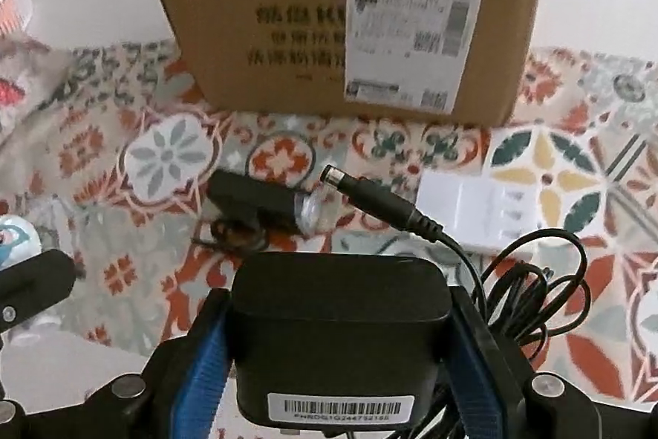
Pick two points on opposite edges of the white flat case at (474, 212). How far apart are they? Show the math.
True span ≈ 7.4 cm
Opposite edges: (417, 196), (535, 229)
Span in the image = √((535 − 417)² + (229 − 196)²) = 123 px
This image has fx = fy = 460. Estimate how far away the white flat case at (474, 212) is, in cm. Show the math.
Depth = focal length × true span / span in the image = 460 × 7.4 / 123 = 27.7 cm
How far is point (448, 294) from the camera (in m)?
0.10
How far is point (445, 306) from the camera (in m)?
0.10
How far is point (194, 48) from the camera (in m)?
0.30
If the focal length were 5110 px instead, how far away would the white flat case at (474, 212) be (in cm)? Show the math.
Depth = focal length × true span / span in the image = 5110 × 7.4 / 123 = 307.4 cm
